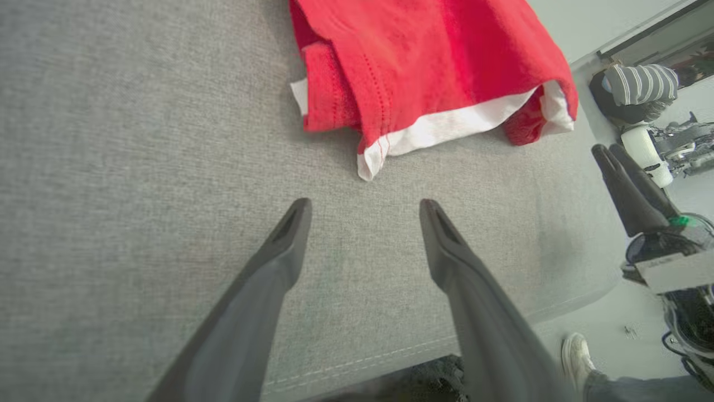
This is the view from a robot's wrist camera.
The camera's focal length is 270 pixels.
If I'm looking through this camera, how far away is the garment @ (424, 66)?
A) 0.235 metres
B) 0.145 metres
B

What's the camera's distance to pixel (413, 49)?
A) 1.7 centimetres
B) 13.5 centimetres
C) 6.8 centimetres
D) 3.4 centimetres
B

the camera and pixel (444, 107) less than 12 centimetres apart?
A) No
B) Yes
A

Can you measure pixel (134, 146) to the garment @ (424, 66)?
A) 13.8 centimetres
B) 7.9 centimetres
A

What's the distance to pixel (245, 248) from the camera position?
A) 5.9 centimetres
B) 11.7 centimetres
B

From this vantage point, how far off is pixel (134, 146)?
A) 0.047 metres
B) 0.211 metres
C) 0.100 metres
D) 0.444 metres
C

